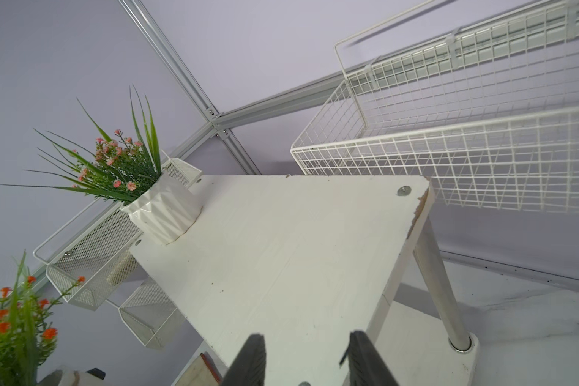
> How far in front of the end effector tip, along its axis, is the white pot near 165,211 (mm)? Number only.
272
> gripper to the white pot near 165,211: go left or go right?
left
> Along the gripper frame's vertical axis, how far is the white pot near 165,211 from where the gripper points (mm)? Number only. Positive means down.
96
